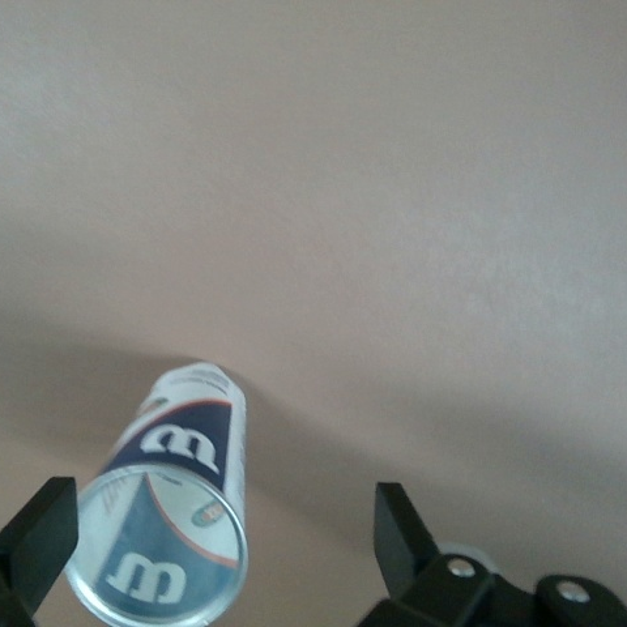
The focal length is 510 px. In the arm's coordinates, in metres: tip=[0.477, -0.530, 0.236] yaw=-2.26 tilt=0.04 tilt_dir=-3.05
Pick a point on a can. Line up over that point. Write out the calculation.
Can: at (160, 558)
Where the gripper would land: (238, 363)
Offset right in the picture: about -0.034 m
Offset up in the picture: about -0.056 m
Picture right, in the arm's axes = (cos(yaw), sin(yaw)) = (cos(-2.26), sin(-2.26)) = (-0.636, -0.772)
Picture up, in the arm's axes = (-sin(yaw), cos(yaw)) = (0.772, -0.636)
Move = offset right * picture right + offset up * picture up = -0.034 * (-0.636, -0.772) + (-0.056) * (0.772, -0.636) = (-0.022, 0.062) m
New position = tip + move = (0.477, -0.530) + (-0.022, 0.062) = (0.455, -0.468) m
Distance to move = sqrt((-0.022)^2 + 0.062^2) = 0.066 m
Lined up already (within 0.02 m)? 0.066 >= 0.02, so no
